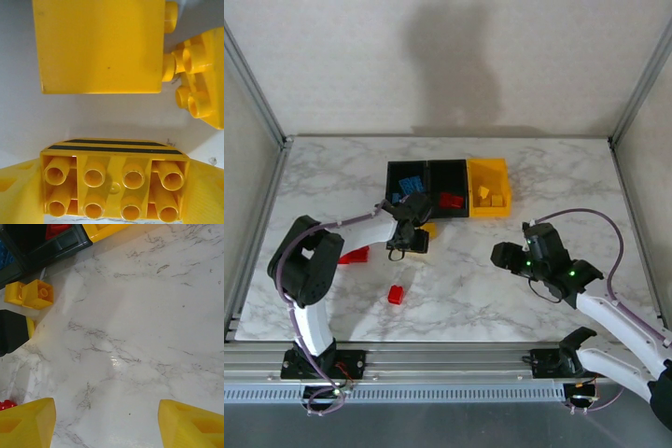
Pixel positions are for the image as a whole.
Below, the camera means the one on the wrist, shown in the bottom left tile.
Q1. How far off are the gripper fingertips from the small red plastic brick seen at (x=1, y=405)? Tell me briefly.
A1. 11.2 inches from the fingertips.

